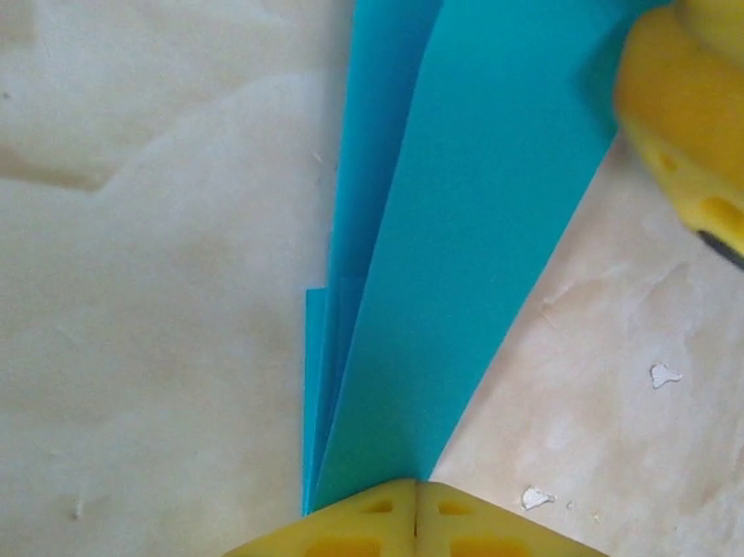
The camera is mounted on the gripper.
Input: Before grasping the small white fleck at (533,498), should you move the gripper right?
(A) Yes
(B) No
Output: (A)
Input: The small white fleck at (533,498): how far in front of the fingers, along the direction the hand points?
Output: 0.019 m
